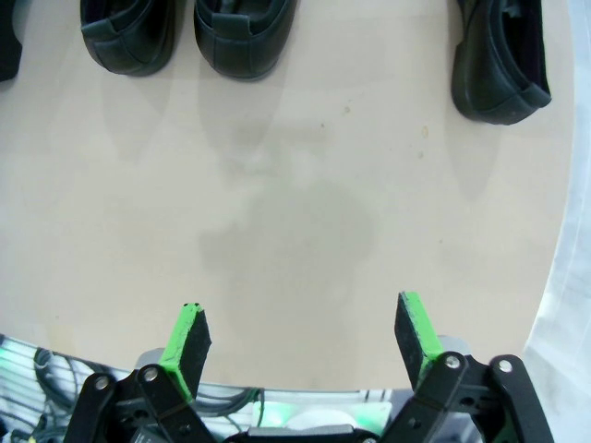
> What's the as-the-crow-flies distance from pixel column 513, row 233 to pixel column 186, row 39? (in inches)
Approx. 15.5 in.
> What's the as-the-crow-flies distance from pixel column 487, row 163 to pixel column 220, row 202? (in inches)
Approx. 10.6 in.
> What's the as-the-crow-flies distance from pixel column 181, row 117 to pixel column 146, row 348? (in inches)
Approx. 9.4 in.
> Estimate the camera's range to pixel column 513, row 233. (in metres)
Approx. 0.321 m.
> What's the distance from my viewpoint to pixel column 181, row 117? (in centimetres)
Approx. 27.3 cm.
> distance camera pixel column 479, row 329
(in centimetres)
Approx. 34.4 cm.
